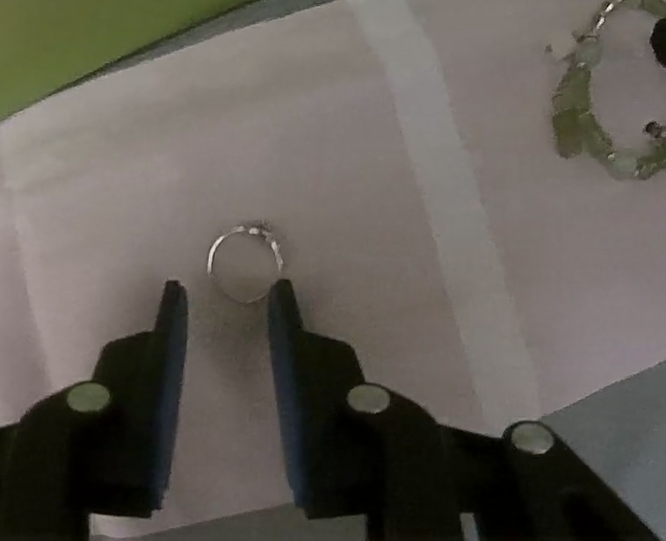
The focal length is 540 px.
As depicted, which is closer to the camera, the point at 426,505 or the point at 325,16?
the point at 426,505

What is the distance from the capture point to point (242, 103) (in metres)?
0.140

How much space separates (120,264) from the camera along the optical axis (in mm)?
135

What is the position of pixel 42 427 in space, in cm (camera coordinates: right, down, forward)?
(-4.1, 2.5, 7.0)

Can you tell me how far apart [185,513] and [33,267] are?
0.260ft

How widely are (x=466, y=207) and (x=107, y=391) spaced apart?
0.318 ft

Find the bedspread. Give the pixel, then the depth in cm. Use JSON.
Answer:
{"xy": [445, 304], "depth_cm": 13.5}

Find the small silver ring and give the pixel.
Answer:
[242,261]

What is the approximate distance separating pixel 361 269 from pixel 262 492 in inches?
2.43

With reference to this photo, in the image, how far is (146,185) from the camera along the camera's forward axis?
137 mm

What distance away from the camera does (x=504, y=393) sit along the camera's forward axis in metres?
0.132

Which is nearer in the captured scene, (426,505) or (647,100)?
(426,505)

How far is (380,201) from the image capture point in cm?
13.7

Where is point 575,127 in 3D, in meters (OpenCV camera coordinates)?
(0.071, -0.036, 0.140)

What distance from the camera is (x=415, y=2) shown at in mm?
144

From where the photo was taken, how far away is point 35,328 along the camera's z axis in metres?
0.132

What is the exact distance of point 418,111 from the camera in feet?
0.460

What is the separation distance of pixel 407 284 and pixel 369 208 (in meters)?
0.022
